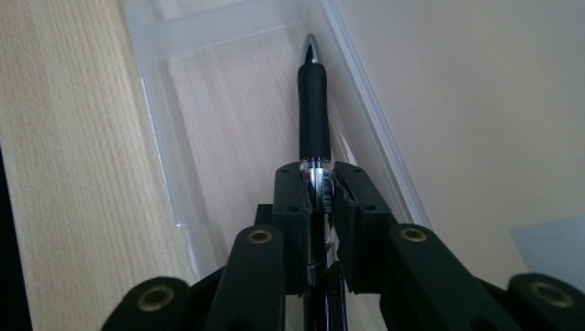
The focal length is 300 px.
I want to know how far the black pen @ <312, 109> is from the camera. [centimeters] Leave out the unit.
9.6
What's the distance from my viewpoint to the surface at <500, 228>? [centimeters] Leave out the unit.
11.7
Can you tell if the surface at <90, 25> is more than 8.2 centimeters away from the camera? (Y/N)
Y
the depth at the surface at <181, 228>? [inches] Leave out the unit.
4.4
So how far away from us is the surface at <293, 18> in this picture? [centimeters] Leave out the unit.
13.5
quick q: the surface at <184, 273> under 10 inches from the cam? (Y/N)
Y
